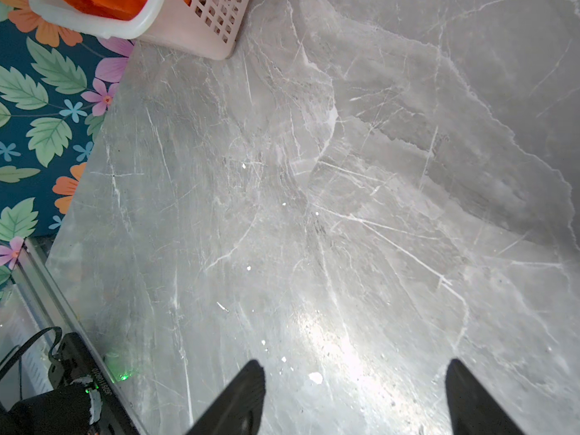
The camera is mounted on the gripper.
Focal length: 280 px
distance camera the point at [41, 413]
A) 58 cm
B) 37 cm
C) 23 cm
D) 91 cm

B)

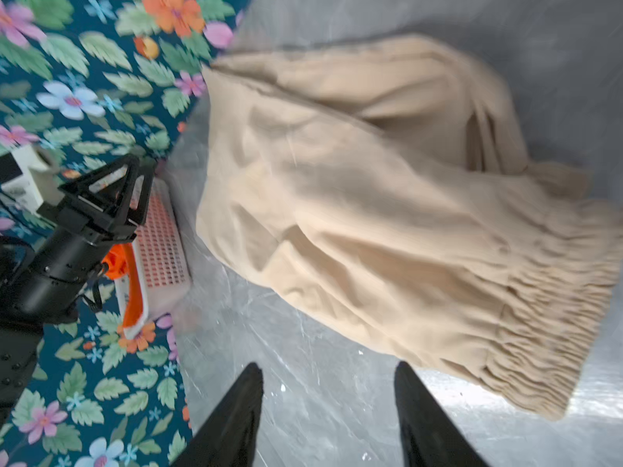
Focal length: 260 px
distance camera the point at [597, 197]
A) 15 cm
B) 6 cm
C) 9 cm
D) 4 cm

A)

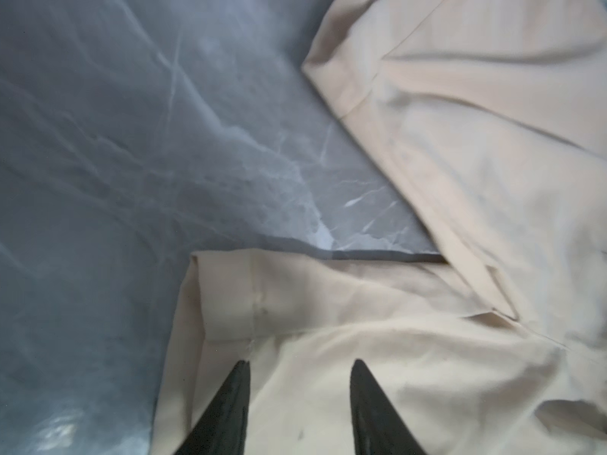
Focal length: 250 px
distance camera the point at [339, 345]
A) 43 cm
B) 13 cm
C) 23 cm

B)

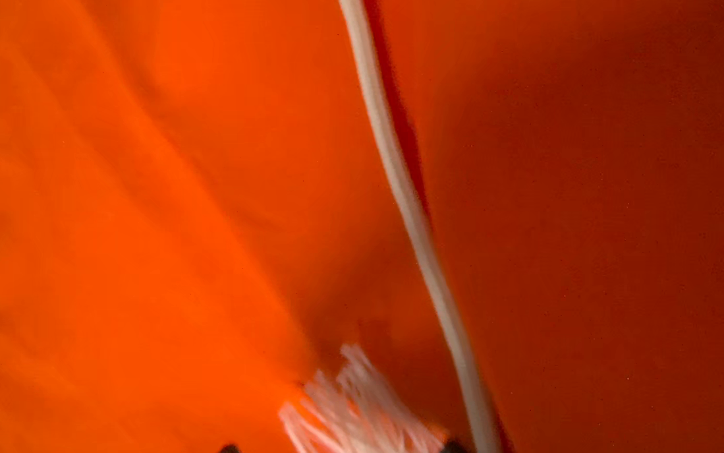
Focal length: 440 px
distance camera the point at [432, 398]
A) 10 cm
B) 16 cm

A)

